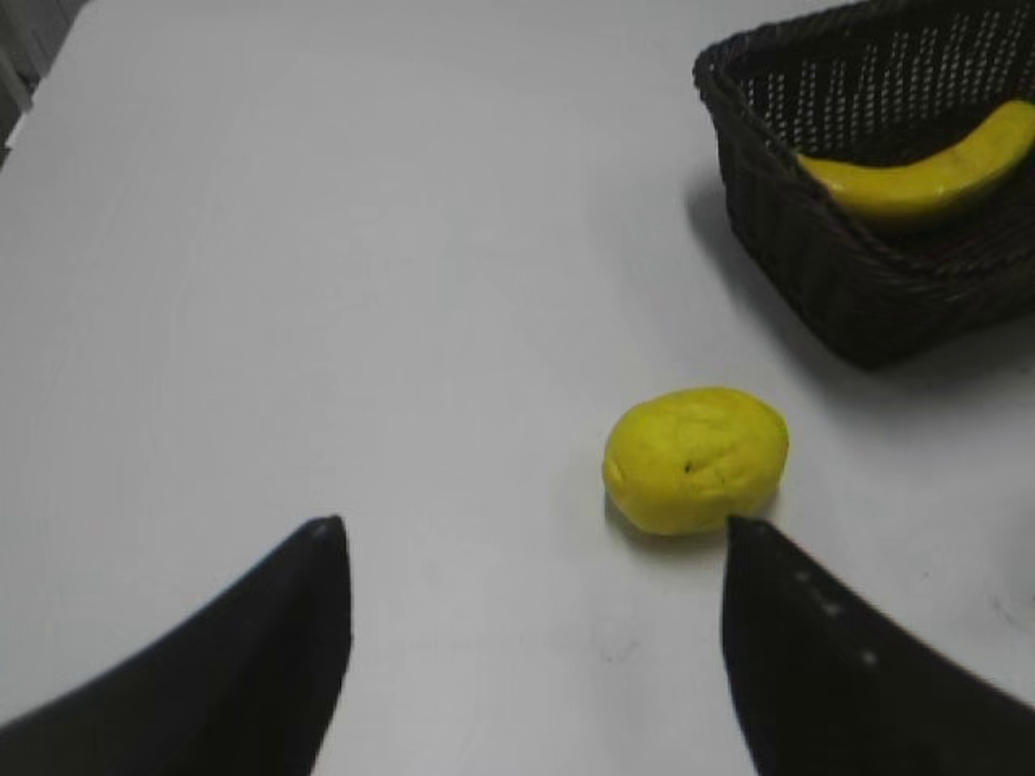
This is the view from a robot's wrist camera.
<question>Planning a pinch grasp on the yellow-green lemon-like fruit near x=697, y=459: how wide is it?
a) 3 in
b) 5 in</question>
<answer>a</answer>
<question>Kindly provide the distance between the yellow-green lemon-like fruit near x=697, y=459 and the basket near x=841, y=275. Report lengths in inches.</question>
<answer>5 in.</answer>
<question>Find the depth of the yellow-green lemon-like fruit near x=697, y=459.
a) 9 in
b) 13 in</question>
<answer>b</answer>
